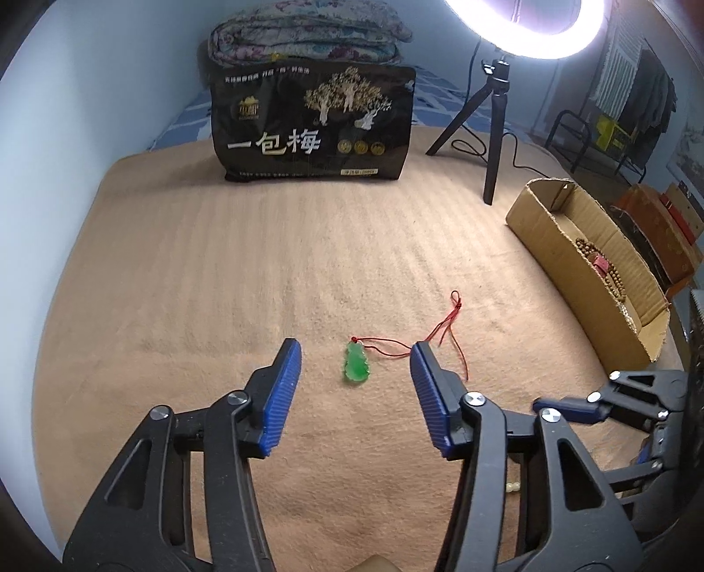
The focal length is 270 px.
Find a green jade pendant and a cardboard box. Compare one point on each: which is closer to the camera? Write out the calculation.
Green jade pendant: at (355, 364), depth ≈ 18.8 cm
Cardboard box: at (553, 231), depth ≈ 22.6 cm
Depths: 18.8 < 22.6
Closer to the camera: green jade pendant
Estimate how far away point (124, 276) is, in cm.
20.8
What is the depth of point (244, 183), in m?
0.305
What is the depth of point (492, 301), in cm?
23.2
